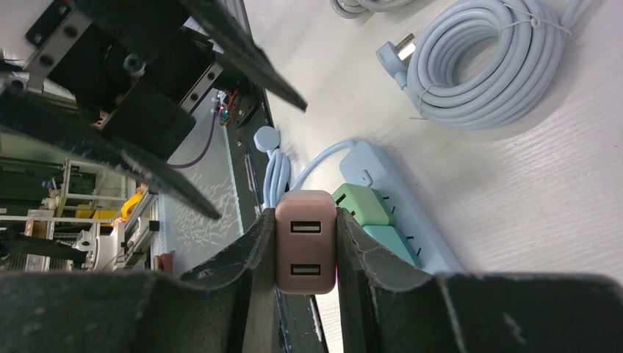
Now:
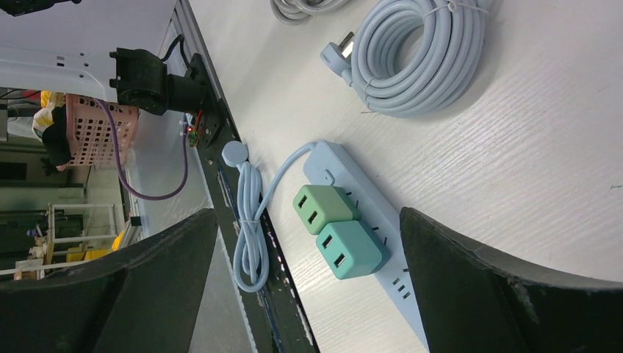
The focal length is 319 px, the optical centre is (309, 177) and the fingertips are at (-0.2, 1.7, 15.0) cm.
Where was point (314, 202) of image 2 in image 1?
[354, 202]
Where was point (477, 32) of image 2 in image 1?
[555, 52]
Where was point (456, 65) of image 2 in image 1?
[528, 83]
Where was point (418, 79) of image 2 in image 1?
[483, 93]
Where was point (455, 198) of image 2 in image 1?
[499, 221]
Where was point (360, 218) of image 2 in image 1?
[395, 224]
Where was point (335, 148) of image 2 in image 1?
[376, 150]
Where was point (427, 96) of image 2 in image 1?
[489, 112]
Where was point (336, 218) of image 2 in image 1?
[373, 222]
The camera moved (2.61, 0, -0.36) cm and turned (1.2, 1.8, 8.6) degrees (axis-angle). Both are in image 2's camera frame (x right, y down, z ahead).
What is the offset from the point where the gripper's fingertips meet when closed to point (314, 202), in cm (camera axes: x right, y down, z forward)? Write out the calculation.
Match in image 1: (354, 202)
Lens distortion: small
Without the rotation = (354, 202) rotated by (-1.2, -1.8, -8.6) degrees = (348, 202)
Shift in x = 348 - 314 = 34 px
Pixels from centre = 348 - 309 = 39 px
Depth = (focal length · move right - pixels from centre · move ahead) / shift = (319 · 2.61 - 39 · (-0.36)) / 34 = (832.59 - (-14.04)) / 34 = 846.63 / 34 = 24.9 cm
Right of the camera = (x - centre x) · depth / focal length = (314 - 309) · 24.9 / 319 = 0.4 cm
Down from the camera = (y - centre y) · depth / focal length = (202 - 177) · 24.9 / 319 = 2.0 cm
Offset = (right, down, depth) - fingertips = (0.4, 2.0, 24.9) - (-0.2, 1.7, 15.0) = (0.6, 0.3, 9.9) cm
Between the fingers? no
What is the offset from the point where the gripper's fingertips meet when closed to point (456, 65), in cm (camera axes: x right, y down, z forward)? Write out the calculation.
Match in image 1: (528, 83)
Lens distortion: small
Without the rotation = (528, 83) rotated by (-1.2, -1.8, -8.6) degrees = (497, 62)
Shift in x = 497 - 456 = 41 px
Pixels from centre = 497 - 309 = 188 px
Depth = (focal length · move right - pixels from centre · move ahead) / shift = (319 · 2.61 - 188 · (-0.36)) / 41 = (832.59 - (-67.68)) / 41 = 900.27 / 41 = 22.0 cm
Right of the camera = (x - centre x) · depth / focal length = (456 - 309) · 22.0 / 319 = 10.1 cm
Down from the camera = (y - centre y) · depth / focal length = (65 - 177) · 22.0 / 319 = -7.7 cm
Offset = (right, down, depth) - fingertips = (10.1, -7.7, 22.0) - (-0.2, 1.7, 15.0) = (10.3, -9.4, 7.0) cm
Between the fingers? no
